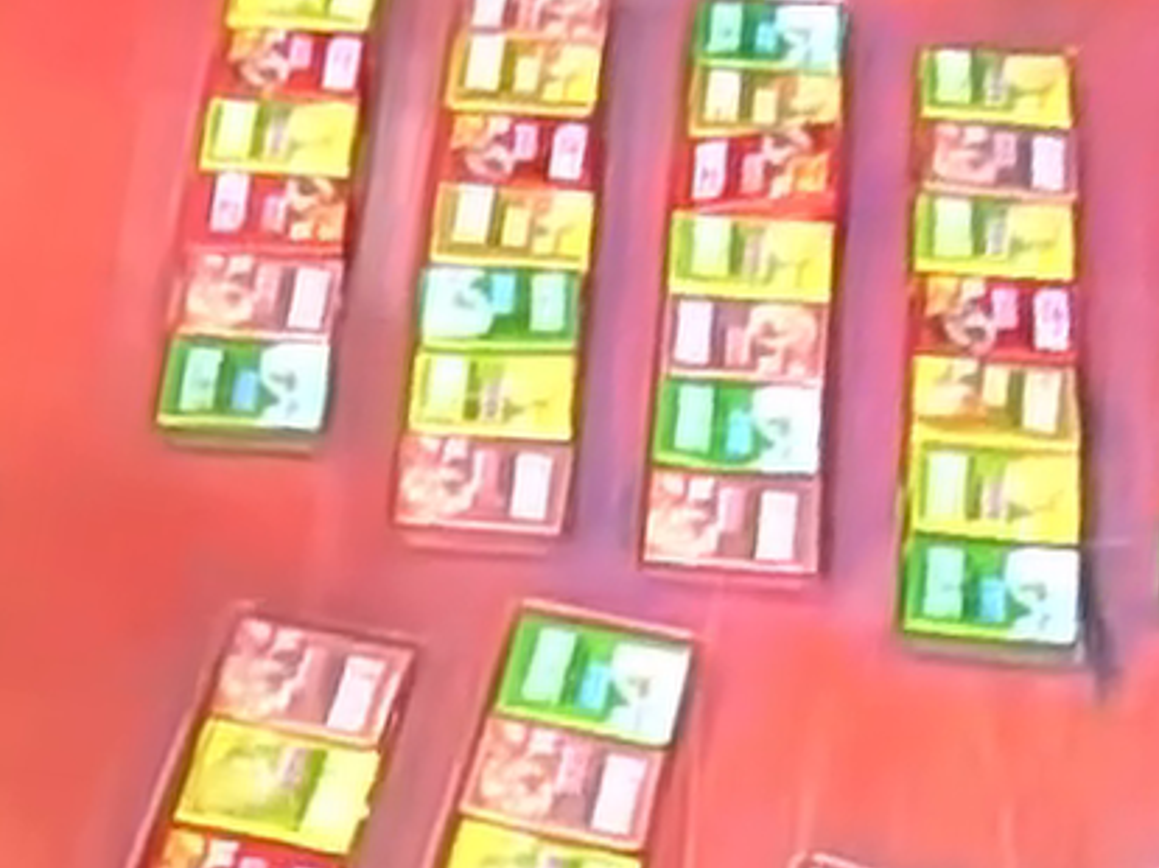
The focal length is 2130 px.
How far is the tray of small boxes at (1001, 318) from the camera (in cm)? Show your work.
Endpoints: (994, 48), (990, 654)
Actual span ≈ 9.6 cm
Span in the image = √((994 − 990)² + (654 − 48)²) = 606 px
Distance = focal length × actual span ÷ span in the image = 2130 × 9.6 ÷ 606 = 33.7 cm
